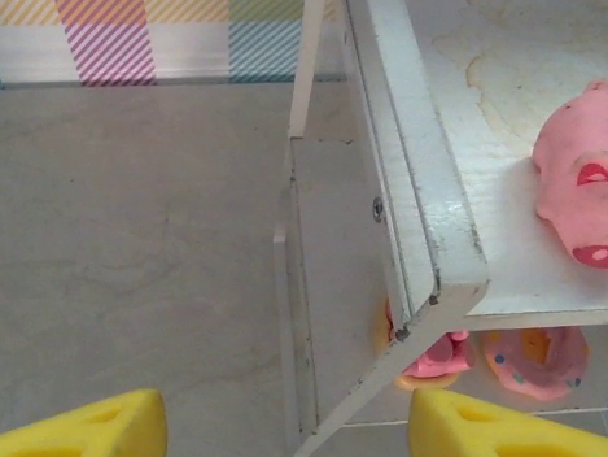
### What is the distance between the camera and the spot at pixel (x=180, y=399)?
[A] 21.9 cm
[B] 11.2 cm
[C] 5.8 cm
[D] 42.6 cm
[D] 42.6 cm

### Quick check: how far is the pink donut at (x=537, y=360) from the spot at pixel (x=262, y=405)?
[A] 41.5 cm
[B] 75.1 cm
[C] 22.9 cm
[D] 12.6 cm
[C] 22.9 cm

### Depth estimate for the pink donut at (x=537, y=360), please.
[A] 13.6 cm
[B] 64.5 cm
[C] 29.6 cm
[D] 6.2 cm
[C] 29.6 cm

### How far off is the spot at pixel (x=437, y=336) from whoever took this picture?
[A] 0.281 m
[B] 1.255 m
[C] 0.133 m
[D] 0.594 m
[C] 0.133 m

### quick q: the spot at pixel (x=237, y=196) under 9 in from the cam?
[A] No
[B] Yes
[A] No

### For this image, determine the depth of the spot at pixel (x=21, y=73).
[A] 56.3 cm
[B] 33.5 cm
[A] 56.3 cm

